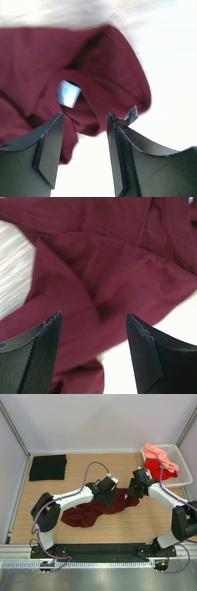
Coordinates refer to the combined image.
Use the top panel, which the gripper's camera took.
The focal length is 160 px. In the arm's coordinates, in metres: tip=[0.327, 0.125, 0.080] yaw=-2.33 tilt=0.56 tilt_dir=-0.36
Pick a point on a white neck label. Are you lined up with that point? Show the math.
White neck label: pixel (69, 94)
Spot straight below the gripper: (92, 102)
Gap right in the picture ≈ -0.025 m
Gap up in the picture ≈ 0.011 m
Picture right, in the arm's axes = (cos(yaw), sin(yaw)) = (cos(-2.33), sin(-2.33)) = (-0.688, -0.725)
Picture up, in the arm's axes = (-sin(yaw), cos(yaw)) = (0.725, -0.688)
Move = gap right × picture right + gap up × picture up = -0.025 × (-0.688, -0.725) + 0.011 × (0.725, -0.688) = (0.025, 0.011) m
Goal = tip + move = (0.327, 0.125) + (0.025, 0.011) = (0.352, 0.136) m
Distance to move = √(0.025² + 0.011²) = 0.027 m
Lined up (within 0.02 m)? 0.027 ≥ 0.02, so no
